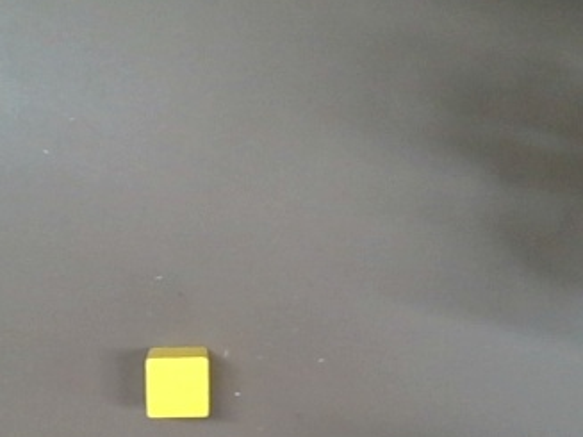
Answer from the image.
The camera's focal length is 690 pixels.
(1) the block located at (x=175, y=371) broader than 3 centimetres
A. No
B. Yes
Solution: B
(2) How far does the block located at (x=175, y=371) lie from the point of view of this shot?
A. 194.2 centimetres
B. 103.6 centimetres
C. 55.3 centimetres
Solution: C
